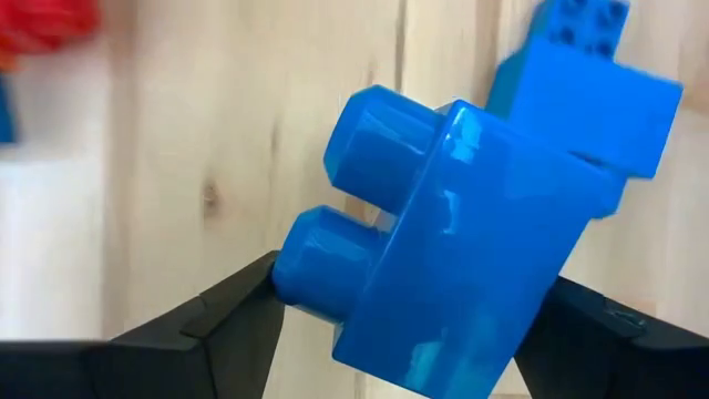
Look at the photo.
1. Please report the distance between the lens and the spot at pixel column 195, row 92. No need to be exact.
~6 in
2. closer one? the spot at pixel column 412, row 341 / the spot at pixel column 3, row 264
the spot at pixel column 412, row 341
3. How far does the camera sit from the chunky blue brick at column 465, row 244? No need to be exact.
~3 in
